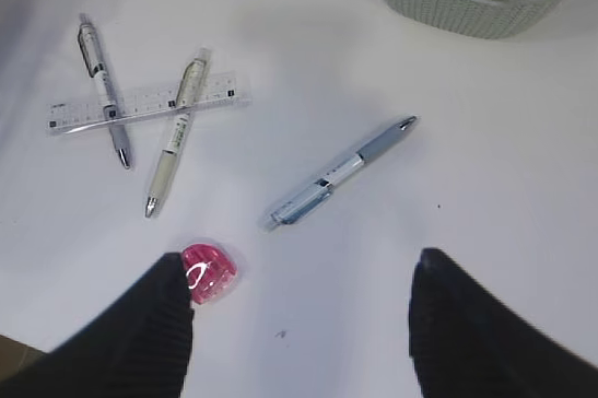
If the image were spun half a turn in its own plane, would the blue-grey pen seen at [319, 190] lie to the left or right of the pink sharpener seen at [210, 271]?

left

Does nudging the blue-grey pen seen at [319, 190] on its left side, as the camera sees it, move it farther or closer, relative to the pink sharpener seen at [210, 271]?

farther

